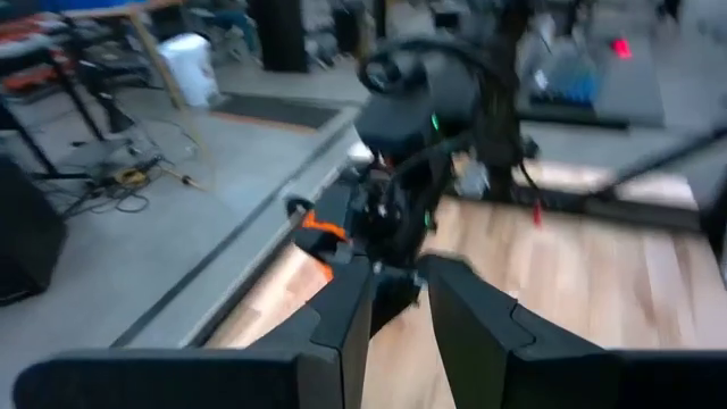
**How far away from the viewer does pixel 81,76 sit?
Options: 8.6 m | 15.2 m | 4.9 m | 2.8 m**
2.8 m

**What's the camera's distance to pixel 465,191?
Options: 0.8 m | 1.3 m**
0.8 m

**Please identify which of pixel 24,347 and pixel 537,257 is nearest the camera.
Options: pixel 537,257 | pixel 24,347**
pixel 537,257

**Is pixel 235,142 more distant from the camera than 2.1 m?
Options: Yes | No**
Yes

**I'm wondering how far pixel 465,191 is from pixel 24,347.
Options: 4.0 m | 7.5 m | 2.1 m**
2.1 m

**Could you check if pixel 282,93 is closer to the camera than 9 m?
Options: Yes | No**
Yes

